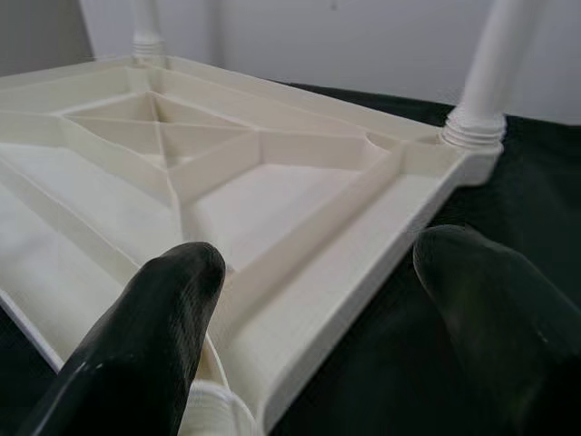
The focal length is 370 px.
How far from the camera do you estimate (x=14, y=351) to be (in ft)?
0.538

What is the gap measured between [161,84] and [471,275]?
1.660 feet

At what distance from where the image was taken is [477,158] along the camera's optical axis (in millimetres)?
315

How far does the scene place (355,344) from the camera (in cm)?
18.1

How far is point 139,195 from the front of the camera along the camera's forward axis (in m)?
0.276

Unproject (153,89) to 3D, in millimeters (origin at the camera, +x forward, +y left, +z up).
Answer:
(480, 181, 161)

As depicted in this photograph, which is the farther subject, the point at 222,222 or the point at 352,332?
the point at 222,222

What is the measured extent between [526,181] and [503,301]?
0.342m

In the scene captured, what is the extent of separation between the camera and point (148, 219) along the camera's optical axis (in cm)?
25.0

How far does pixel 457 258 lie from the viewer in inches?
3.24

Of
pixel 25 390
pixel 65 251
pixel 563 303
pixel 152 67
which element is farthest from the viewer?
pixel 152 67

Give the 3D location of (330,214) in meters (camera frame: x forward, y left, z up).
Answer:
(0.246, -0.027, -0.002)

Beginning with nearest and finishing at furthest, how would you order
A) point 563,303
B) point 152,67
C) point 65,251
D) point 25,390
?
point 563,303, point 25,390, point 65,251, point 152,67

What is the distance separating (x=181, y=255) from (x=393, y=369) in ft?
0.424

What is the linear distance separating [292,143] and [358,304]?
0.187m

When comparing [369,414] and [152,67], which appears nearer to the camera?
[369,414]

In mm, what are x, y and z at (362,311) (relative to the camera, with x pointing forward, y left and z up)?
(201, -39, -55)

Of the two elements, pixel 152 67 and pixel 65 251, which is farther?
pixel 152 67

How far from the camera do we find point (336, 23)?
565 mm

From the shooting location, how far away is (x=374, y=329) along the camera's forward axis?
19.0 cm

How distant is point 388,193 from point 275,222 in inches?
3.94

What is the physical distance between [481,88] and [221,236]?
24.1 cm

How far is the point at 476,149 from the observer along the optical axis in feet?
1.029
